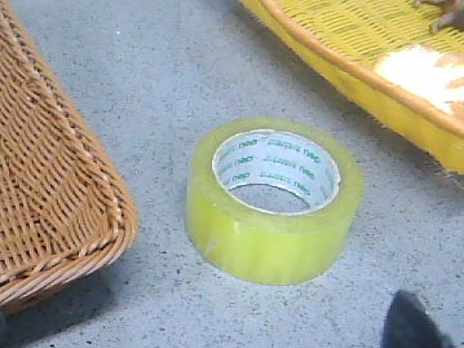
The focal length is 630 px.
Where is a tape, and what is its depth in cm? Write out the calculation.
Position in the image: (263, 246)
Endpoints: (190, 168), (346, 231)
Size in the image = √((346 - 190)² + (231 - 168)²) = 168 px
Actual size ≈ 10.3 cm
Depth = focal length · actual size / size in the image = 630 · 10.3 / 168 = 38.6 cm
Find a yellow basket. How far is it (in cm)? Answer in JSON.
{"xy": [337, 30], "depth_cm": 61.2}
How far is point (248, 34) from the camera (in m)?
0.60
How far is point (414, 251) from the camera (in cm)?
43.0
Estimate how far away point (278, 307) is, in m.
0.39
